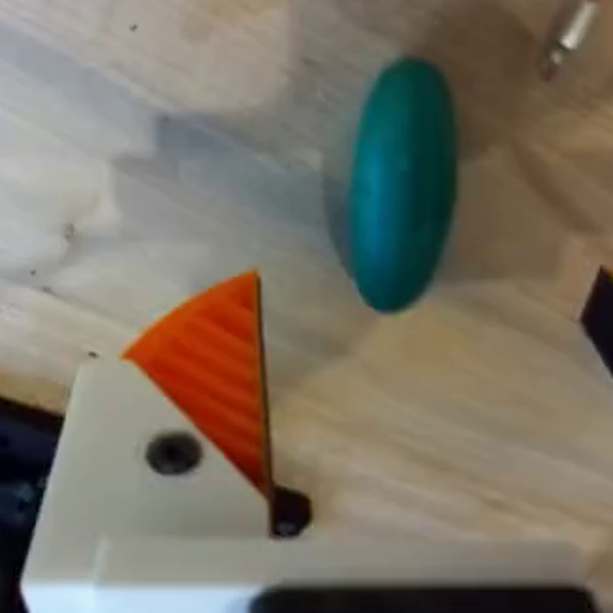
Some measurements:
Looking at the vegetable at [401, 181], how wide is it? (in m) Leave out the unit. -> 0.032
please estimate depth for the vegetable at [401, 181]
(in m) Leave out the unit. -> 0.212
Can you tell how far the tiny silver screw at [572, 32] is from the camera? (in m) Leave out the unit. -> 0.217
